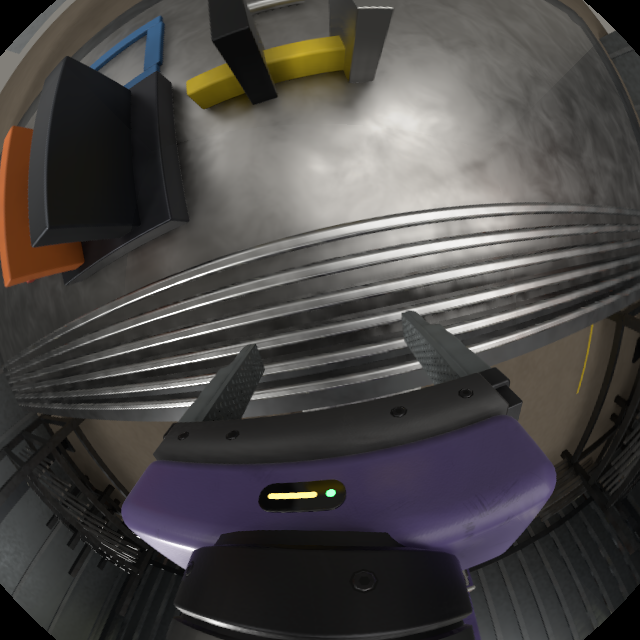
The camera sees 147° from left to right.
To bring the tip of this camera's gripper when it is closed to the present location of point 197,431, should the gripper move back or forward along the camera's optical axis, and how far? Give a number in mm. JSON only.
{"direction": "back", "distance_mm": 112}

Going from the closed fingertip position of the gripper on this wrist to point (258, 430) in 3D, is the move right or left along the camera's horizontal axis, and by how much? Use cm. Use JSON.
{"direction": "left", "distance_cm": 2.6}

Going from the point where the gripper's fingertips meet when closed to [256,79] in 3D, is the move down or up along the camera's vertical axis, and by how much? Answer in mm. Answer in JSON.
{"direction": "up", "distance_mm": 246}

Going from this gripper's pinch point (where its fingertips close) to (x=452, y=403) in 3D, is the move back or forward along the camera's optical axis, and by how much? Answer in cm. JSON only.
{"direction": "back", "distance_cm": 12.5}

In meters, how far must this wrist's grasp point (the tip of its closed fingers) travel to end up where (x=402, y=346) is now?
0.090

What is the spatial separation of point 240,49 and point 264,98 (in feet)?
0.293

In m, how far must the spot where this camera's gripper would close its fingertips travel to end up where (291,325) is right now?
0.098

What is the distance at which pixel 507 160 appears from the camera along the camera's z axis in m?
0.201

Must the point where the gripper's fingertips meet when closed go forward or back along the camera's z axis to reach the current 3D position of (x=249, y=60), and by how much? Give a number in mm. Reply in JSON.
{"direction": "back", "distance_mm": 62}

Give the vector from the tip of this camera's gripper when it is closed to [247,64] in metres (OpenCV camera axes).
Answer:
(-0.070, -0.238, -0.057)

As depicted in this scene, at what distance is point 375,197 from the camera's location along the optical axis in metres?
0.230

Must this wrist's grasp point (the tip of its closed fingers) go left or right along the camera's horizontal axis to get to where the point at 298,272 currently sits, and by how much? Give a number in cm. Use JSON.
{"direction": "left", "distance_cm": 2.7}

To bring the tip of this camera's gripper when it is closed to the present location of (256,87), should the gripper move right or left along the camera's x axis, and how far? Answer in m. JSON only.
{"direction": "left", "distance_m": 0.071}

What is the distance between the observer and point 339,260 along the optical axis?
0.705 feet

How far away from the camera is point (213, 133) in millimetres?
210

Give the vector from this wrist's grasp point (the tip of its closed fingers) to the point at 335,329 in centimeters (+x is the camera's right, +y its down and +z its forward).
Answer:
(0.7, -0.8, 4.9)

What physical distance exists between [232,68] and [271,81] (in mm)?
49

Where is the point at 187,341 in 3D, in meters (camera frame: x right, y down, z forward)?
(-0.168, 0.027, 0.286)

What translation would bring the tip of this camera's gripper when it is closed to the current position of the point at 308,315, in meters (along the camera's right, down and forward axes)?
(-0.020, -0.022, 0.085)

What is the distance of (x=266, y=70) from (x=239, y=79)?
2.6 centimetres
